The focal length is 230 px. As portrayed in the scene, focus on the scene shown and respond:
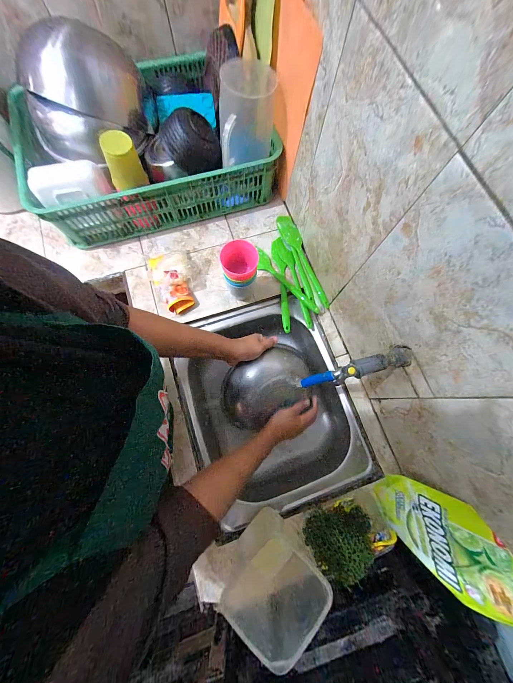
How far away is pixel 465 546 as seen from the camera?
359 millimetres

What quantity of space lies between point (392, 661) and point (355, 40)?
1112 millimetres

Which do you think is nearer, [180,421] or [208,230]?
[180,421]

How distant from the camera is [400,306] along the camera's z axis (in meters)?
0.366

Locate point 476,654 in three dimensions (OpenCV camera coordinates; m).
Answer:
(0.437, 0.622, 0.461)

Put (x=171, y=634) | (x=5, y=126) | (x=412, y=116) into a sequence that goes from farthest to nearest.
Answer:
(x=5, y=126)
(x=171, y=634)
(x=412, y=116)

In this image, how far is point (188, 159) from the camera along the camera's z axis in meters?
0.537

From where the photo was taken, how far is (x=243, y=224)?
665 mm

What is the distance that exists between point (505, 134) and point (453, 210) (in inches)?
2.58

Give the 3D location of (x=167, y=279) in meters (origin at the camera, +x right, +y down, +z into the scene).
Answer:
(-0.223, -0.156, 0.582)

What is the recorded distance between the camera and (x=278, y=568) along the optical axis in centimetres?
46.5

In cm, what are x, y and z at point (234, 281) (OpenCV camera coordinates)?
(-4.6, -12.8, 49.7)

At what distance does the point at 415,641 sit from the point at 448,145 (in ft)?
2.945

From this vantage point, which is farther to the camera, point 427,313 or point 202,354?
point 202,354

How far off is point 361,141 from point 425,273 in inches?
8.53

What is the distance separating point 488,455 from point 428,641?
52.3cm

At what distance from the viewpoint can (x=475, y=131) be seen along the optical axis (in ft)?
0.696

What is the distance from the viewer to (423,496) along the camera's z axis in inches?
16.58

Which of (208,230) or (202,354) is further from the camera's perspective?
(208,230)

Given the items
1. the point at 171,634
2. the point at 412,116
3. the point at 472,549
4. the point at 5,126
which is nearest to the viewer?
the point at 412,116

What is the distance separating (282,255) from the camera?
639mm

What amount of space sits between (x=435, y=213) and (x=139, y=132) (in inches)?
26.13

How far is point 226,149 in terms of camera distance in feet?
1.737
